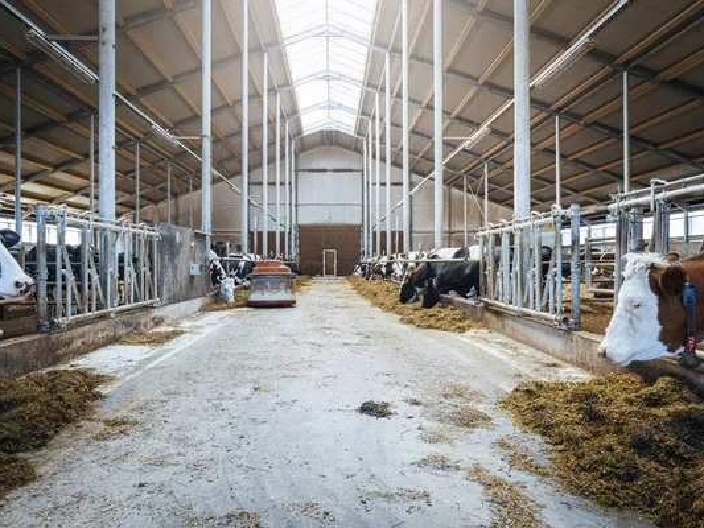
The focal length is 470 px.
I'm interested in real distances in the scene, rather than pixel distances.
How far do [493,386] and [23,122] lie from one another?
1706 cm

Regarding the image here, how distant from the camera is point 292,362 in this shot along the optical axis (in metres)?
4.46

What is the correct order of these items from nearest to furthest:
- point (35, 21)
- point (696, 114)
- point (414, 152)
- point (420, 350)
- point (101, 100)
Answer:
1. point (420, 350)
2. point (101, 100)
3. point (35, 21)
4. point (696, 114)
5. point (414, 152)

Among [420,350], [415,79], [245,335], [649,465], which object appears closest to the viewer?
[649,465]

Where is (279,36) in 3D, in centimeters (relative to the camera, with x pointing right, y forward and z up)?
(-269, 1718, 839)

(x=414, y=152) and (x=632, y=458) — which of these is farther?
(x=414, y=152)

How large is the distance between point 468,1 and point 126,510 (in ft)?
42.8

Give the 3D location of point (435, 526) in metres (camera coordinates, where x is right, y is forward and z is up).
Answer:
(0.30, 1.72, -0.96)

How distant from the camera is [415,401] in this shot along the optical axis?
3.20 metres

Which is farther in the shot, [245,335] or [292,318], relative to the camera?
[292,318]

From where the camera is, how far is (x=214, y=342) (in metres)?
5.62

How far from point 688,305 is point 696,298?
0.23 ft

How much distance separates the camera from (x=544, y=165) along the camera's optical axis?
22.2 m

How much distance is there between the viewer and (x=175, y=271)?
8.27 meters

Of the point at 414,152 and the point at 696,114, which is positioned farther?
the point at 414,152

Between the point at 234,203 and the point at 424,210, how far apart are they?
12.4 metres

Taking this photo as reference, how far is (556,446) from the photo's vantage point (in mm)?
2431

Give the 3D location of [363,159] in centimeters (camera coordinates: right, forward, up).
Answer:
(72, 2949, 660)

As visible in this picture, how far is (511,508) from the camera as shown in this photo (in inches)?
72.5

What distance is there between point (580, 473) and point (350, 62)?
20.4 metres

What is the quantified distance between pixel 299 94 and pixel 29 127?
1230 centimetres

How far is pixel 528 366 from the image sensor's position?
14.3 ft

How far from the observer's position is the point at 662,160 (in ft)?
59.1
